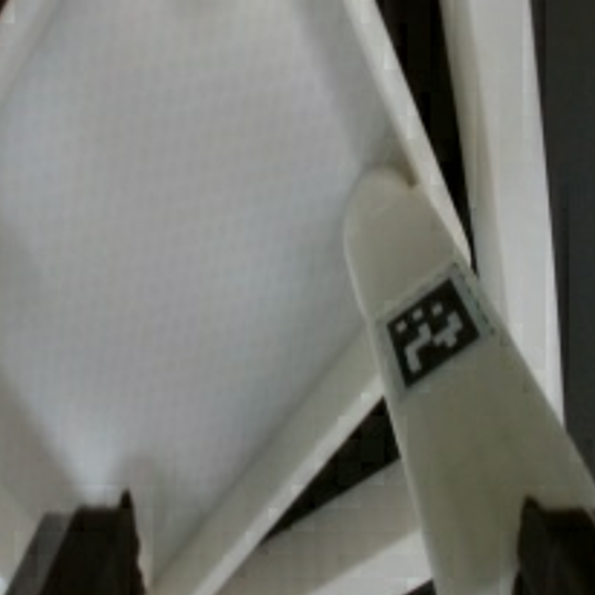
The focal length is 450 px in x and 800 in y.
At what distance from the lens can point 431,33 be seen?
18.8 cm

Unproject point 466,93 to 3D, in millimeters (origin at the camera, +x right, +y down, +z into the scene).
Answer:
(68, -46, 183)

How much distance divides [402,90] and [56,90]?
5.33 inches

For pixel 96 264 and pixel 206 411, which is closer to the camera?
pixel 96 264

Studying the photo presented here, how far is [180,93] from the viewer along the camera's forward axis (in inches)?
7.24

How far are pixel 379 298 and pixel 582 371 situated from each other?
5.64 inches

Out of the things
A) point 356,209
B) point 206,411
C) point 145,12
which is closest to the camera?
point 145,12

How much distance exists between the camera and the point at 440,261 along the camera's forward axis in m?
0.16

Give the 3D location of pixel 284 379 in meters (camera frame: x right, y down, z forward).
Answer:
(-0.006, 0.023, 0.223)

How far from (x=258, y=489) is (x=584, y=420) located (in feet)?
0.58

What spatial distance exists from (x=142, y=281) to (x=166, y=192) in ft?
0.09

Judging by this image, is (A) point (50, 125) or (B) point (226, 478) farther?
(B) point (226, 478)

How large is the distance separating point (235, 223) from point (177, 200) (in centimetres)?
2.5

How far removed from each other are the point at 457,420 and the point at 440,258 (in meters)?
0.04

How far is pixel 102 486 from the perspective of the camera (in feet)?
0.75

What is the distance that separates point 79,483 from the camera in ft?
0.75

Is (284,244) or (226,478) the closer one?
(284,244)

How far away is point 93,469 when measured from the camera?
226 mm

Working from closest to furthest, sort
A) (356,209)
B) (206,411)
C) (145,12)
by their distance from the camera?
(145,12) < (356,209) < (206,411)

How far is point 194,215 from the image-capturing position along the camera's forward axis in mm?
197

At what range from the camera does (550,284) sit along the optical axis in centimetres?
18.8

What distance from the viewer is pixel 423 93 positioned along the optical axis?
0.636 feet

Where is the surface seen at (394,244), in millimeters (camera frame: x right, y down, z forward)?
(36, -11, 172)
